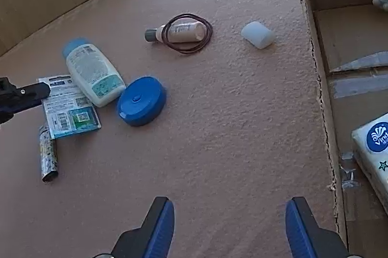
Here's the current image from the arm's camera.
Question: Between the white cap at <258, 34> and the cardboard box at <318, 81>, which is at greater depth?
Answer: My answer is the white cap.

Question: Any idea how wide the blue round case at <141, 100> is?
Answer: 0.050m, roughly.

